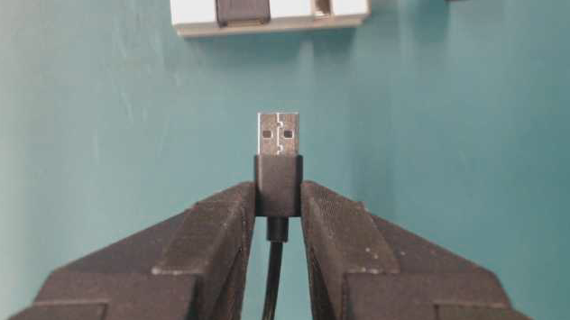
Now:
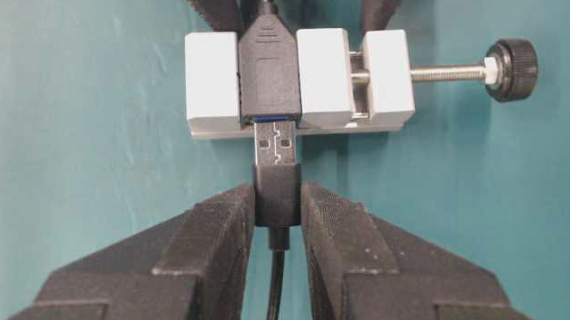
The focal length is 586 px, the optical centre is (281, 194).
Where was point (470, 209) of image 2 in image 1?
[422, 100]
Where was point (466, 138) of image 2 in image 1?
[420, 37]
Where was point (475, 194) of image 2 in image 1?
[427, 87]
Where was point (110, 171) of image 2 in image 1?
[106, 64]
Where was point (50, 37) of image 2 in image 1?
out of view
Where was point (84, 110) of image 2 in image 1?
[83, 10]
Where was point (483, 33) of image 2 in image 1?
out of view
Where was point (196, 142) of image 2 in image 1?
[181, 39]
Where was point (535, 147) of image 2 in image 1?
[481, 46]
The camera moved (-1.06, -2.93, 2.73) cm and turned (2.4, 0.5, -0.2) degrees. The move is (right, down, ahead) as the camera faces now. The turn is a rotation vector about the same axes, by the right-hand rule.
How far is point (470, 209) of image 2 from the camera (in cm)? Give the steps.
Same point in image 1: (422, 100)
Lens distortion: small
Without the rotation = (422, 100) rotated by (-2.4, -0.5, 0.2) degrees = (416, 126)
Disparity in y = 126 - 209 = -83 px
Pixels from centre = 126 - 194 = -68 px
Depth = (focal length · move down - pixels from centre · move ahead) / disparity = (586 · (-2.93) - (-68) · 2.73) / (-83) = (-1716.98 - (-185.64)) / (-83) = -1531.34 / (-83) = 18.4 cm
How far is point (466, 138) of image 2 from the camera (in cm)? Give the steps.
Same point in image 1: (420, 37)
Lens distortion: small
Without the rotation = (420, 37) rotated by (-2.4, -0.5, 0.2) degrees = (414, 64)
Disparity in y = 64 - 138 = -74 px
Pixels from centre = 64 - 194 = -130 px
Depth = (focal length · move down - pixels from centre · move ahead) / disparity = (586 · (-2.93) - (-130) · 2.73) / (-74) = (-1716.98 - (-354.9)) / (-74) = -1362.08 / (-74) = 18.4 cm
